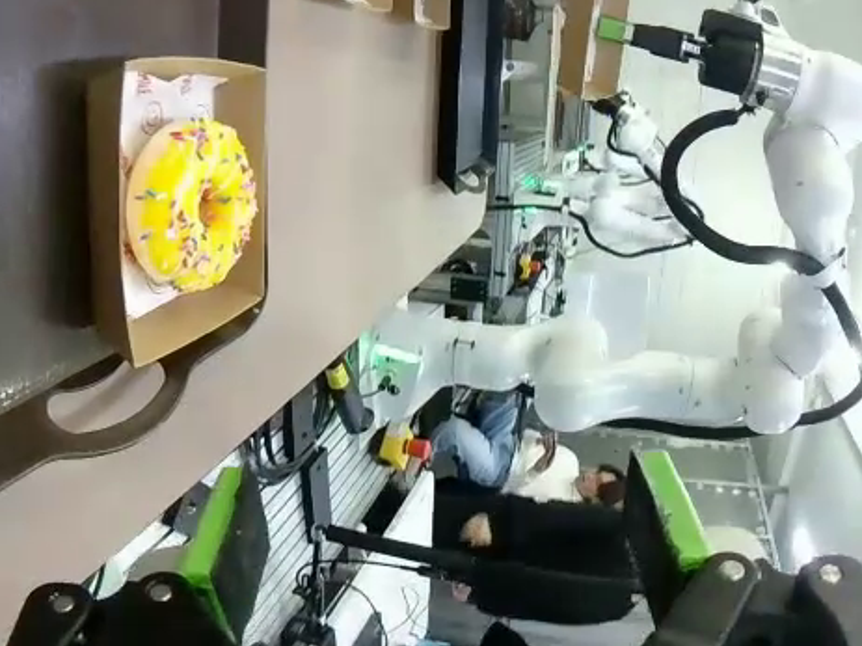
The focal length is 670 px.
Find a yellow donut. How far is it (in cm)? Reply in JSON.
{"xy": [188, 196], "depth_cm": 32.3}
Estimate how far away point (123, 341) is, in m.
0.296
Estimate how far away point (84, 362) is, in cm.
30.7
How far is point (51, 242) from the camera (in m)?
0.278
